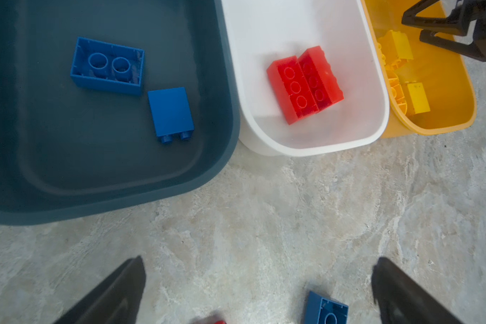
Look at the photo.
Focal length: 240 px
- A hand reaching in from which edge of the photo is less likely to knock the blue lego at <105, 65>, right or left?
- right
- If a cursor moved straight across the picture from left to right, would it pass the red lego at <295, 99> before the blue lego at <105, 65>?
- no
